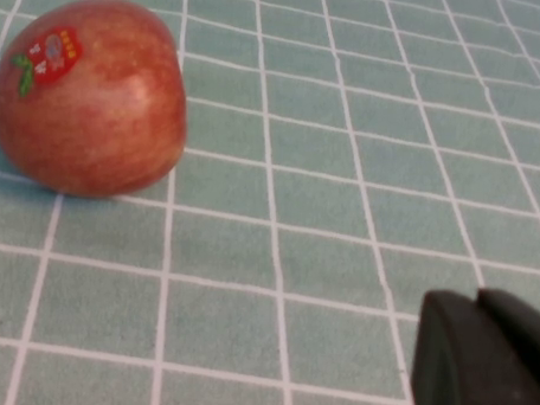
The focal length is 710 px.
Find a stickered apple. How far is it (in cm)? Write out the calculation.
Location: (88, 96)
Edge pixels: (87, 0), (87, 197)
Size in the image = 197 − 0 = 197 px
Physical size ≈ 8.4 cm
Distance = focal length × physical size ÷ size in the image = 710 × 8.4 ÷ 197 = 30.3 cm
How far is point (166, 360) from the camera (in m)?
0.289
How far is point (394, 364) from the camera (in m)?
0.311
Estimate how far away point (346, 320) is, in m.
0.320
